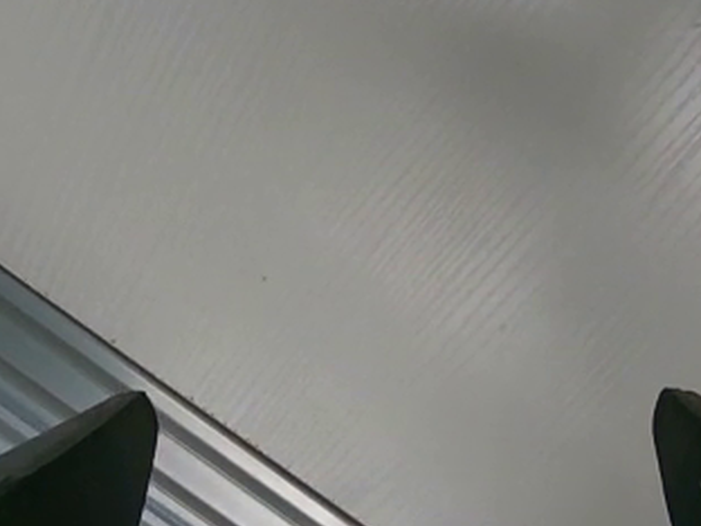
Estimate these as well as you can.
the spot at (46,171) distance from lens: 38.6 centimetres
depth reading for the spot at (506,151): 33.4 centimetres
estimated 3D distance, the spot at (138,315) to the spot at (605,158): 21.4 centimetres
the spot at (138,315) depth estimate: 39.9 centimetres
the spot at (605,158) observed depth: 32.5 centimetres
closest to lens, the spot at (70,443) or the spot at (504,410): the spot at (70,443)
